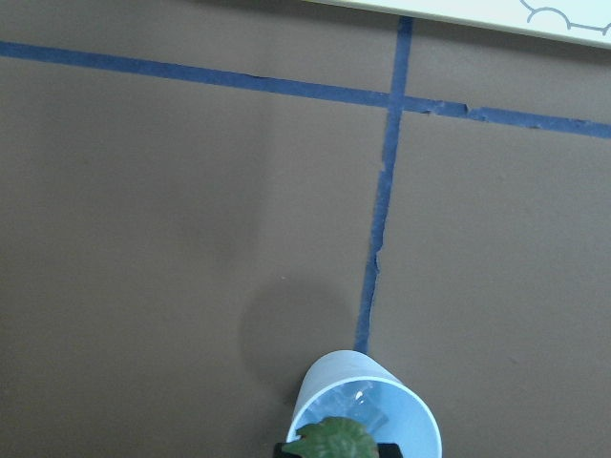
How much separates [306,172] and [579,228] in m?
0.192

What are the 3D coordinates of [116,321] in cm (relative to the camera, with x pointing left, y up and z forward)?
(12.6, -6.0, 29.6)

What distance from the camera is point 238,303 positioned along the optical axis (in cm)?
29.9

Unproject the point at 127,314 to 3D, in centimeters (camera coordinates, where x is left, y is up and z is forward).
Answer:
(11.9, -5.5, 29.6)

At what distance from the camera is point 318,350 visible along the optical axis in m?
0.301

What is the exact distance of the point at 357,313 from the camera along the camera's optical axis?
30.2cm

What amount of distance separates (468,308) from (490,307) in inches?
0.61

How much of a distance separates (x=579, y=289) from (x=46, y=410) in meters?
0.372

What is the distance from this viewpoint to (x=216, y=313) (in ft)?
0.978

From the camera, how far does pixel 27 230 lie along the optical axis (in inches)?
11.50

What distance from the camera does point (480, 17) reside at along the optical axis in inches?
11.67

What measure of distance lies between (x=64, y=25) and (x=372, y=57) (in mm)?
204

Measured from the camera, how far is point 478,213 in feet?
0.996

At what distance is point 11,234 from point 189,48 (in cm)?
17.0

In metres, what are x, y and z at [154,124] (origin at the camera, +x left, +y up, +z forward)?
(0.100, 0.071, 0.294)

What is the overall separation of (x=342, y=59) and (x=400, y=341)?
0.638 ft

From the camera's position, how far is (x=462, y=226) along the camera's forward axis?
303 mm

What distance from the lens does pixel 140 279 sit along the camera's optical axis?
29.6cm
